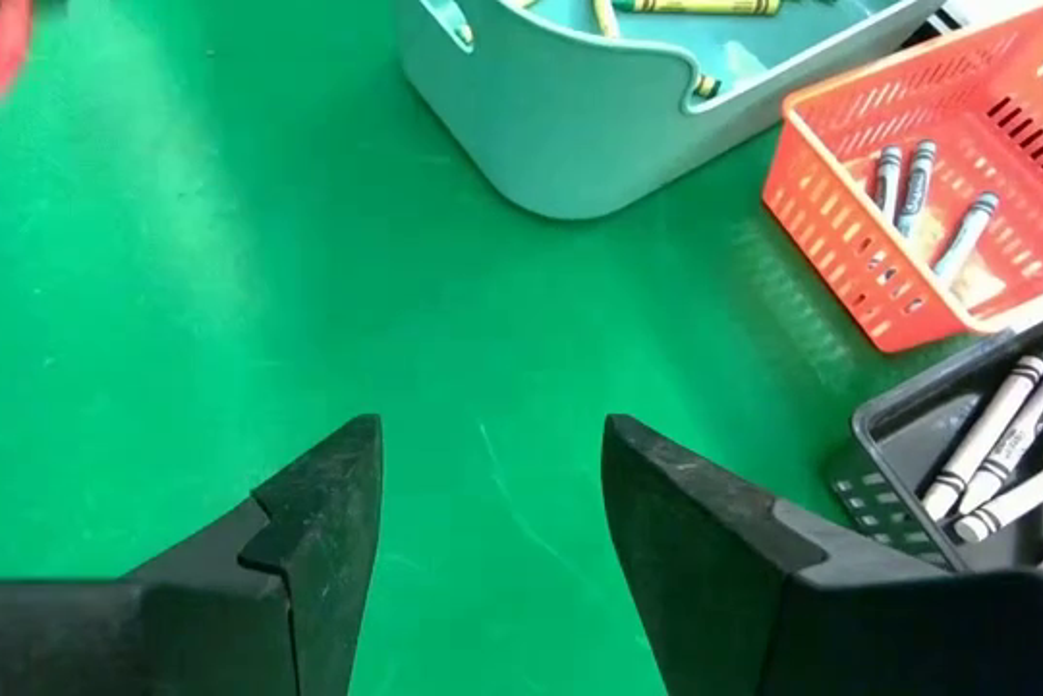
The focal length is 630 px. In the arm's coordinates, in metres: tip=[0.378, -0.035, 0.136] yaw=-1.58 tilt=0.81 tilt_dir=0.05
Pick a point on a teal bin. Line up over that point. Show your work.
Teal bin: at (568, 107)
Spot straight below the gripper: (496, 553)
Offset right in the picture ≈ 0.027 m
Offset up in the picture ≈ 0.129 m
Picture right, in the arm's axes = (cos(yaw), sin(yaw)) = (cos(-1.58), sin(-1.58)) = (-0.009, -1.000)
Picture up, in the arm's axes = (-sin(yaw), cos(yaw)) = (1.000, -0.009)
Move = offset right * picture right + offset up * picture up = 0.027 * (-0.009, -1.000) + 0.129 * (1.000, -0.009) = (0.129, -0.028) m
Target = tip + move = (0.378, -0.035) + (0.129, -0.028) = (0.507, -0.063) m
Distance to move = sqrt(0.129^2 + (-0.028)^2) = 0.132 m
Lined up before moving (within 0.02 m)? 0.132 >= 0.02, so no
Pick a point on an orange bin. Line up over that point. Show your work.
Orange bin: at (966, 93)
Spot straight below the gripper: (496, 553)
Offset right in the picture ≈ 0.231 m
Offset up in the picture ≈ 0.206 m
Picture right, in the arm's axes = (cos(yaw), sin(yaw)) = (cos(-1.58), sin(-1.58)) = (-0.009, -1.000)
Picture up, in the arm's axes = (-sin(yaw), cos(yaw)) = (1.000, -0.009)
Move = offset right * picture right + offset up * picture up = 0.231 * (-0.009, -1.000) + 0.206 * (1.000, -0.009) = (0.204, -0.233) m
Target = tip + move = (0.378, -0.035) + (0.204, -0.233) = (0.582, -0.268) m
Distance to move = sqrt(0.204^2 + (-0.233)^2) = 0.310 m
Lined up before moving (within 0.02 m)? 0.310 >= 0.02, so no
